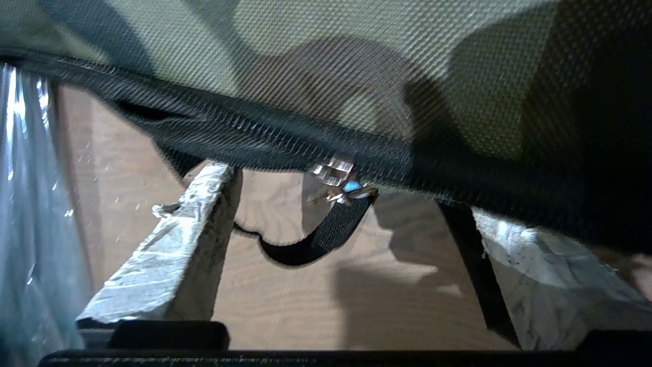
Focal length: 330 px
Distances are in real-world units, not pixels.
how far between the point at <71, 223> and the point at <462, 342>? The distance is about 453 mm.
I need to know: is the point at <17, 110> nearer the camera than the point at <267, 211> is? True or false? False.
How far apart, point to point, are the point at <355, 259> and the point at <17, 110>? Somewhere around 441 mm.
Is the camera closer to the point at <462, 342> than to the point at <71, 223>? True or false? True.
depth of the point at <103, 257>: 405 mm or so.
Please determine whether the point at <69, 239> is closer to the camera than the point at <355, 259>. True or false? False.
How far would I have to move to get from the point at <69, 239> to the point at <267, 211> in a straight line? I'd say 290 mm.
